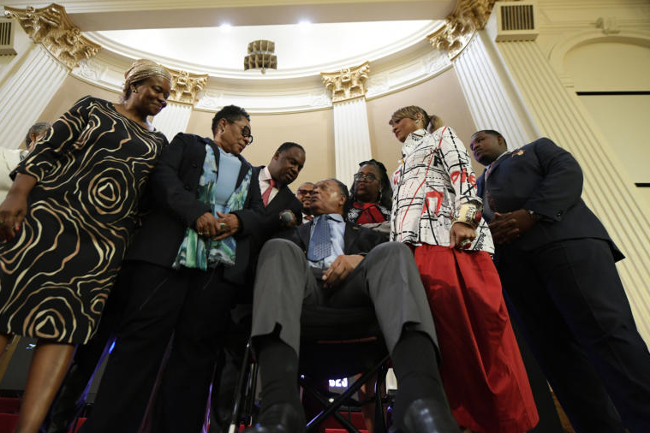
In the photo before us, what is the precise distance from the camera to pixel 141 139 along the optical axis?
61.7 inches

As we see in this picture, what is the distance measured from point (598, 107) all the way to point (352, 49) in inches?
176

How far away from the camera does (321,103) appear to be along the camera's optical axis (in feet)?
22.0

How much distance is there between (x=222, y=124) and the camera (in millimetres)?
1875

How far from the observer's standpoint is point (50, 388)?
1.12 meters

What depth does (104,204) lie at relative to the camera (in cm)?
135

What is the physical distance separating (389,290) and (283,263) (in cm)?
36

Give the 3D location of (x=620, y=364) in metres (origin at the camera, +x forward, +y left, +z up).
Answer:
(1.58, -1.11, -0.56)

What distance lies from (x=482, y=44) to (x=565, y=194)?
340 centimetres

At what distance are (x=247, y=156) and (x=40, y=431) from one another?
517cm

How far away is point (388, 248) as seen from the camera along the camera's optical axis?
1.37m

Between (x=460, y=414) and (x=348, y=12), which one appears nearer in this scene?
(x=460, y=414)

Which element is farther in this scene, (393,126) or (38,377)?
(393,126)

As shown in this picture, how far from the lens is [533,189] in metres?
2.09

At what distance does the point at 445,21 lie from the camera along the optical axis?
5.81 m

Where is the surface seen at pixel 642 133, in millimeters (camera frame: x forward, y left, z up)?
(4105, -3143, 833)

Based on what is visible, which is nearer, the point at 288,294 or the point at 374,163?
the point at 288,294

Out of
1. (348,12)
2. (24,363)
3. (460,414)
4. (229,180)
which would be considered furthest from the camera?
(348,12)

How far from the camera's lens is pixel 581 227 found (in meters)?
1.85

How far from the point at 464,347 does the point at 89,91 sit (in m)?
6.37

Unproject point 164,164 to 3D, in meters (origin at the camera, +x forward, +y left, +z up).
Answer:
(1.52, 0.66, 0.21)

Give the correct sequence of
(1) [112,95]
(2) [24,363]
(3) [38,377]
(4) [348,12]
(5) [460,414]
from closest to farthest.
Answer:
(3) [38,377] → (5) [460,414] → (2) [24,363] → (4) [348,12] → (1) [112,95]

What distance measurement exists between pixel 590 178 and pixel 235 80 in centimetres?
558
